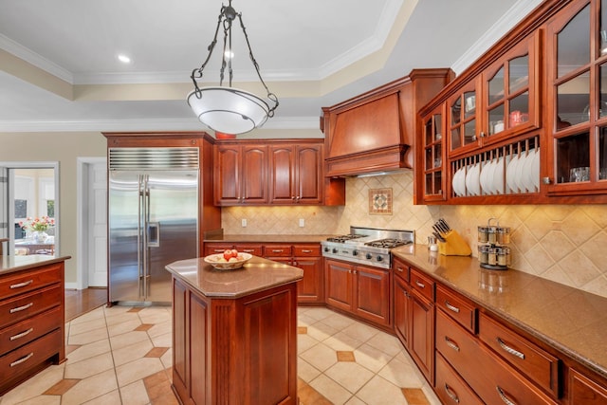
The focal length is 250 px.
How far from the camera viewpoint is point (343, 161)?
3225 mm

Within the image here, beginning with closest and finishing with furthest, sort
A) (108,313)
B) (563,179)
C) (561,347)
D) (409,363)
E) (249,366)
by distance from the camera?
(561,347) < (563,179) < (249,366) < (409,363) < (108,313)

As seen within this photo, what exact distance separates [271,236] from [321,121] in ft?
6.20

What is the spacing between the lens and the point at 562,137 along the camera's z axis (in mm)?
1129

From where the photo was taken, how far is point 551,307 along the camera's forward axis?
116cm

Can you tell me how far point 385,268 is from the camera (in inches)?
104

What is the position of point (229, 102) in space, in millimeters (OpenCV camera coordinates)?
(-447, -606, 1499)

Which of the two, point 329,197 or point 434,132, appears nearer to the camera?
point 434,132

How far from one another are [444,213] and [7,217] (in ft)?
21.8

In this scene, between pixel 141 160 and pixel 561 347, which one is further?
pixel 141 160

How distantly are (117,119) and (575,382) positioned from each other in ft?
17.6

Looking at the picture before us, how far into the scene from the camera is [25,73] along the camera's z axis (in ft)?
8.96

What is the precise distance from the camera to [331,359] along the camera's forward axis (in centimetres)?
223

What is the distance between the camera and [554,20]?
1.18 metres

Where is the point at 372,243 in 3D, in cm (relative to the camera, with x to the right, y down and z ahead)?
(82, 49, 293)

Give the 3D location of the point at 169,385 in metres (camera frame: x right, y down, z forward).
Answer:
(-1.04, 1.42, 1.92)

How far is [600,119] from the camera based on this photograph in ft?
3.15

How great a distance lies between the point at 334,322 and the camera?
2.91 m

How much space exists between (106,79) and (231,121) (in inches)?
108

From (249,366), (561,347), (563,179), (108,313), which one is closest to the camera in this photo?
(561,347)

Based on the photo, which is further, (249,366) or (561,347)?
(249,366)

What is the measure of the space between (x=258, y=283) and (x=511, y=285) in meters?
1.52

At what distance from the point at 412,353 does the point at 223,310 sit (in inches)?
69.4
